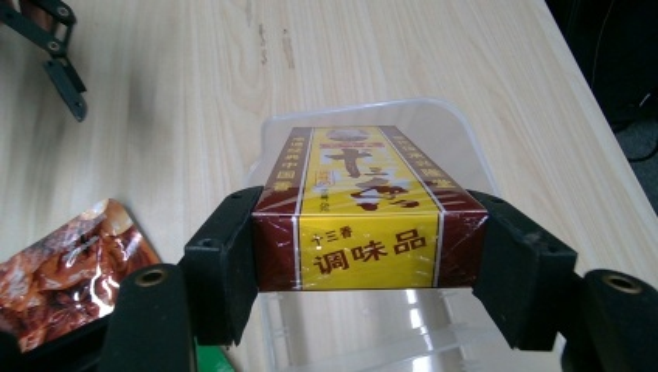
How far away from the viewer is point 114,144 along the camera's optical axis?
275mm

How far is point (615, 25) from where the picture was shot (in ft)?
3.459

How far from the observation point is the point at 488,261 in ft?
0.271

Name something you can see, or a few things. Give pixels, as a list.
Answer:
- clear plastic container [373,332]

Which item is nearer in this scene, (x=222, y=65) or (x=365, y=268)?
(x=365, y=268)

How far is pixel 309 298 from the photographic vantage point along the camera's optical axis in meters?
0.248

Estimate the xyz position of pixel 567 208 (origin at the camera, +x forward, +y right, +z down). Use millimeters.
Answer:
(302, 215, 20)

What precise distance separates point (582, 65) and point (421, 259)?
144.4 cm

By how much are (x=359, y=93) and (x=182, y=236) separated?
0.655 ft

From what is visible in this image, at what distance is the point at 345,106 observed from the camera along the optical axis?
0.312 meters

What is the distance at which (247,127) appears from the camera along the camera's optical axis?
295mm

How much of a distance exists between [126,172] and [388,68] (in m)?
0.255

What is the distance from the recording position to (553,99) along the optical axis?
0.347 meters

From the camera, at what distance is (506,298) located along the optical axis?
0.248ft

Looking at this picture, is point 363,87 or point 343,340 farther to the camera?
point 363,87

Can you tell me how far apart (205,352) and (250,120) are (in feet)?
0.608

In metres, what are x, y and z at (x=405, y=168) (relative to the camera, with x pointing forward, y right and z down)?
(0.125, 0.028, -0.007)

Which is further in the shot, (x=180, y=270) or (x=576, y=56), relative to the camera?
(x=576, y=56)
